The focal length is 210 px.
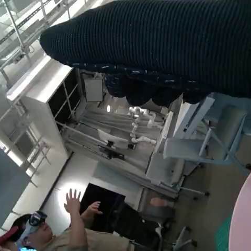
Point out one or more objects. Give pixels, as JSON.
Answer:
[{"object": "person", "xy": [70, 230]}]

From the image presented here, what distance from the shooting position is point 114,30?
3.50 inches

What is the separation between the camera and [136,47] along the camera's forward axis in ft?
0.287

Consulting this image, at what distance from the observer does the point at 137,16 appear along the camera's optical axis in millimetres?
86

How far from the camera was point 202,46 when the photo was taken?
0.257 ft

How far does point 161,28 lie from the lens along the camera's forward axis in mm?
82

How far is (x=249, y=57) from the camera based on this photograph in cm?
7.2

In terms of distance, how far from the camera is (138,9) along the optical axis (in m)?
0.086

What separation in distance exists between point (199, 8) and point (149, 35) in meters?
0.021

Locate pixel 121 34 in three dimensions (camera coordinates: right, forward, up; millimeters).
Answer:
(-1, 88, 38)

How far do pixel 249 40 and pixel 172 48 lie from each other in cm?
2.7

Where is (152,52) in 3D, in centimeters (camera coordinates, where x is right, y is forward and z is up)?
(1.1, 8.6, 3.0)

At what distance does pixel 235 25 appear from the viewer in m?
0.072
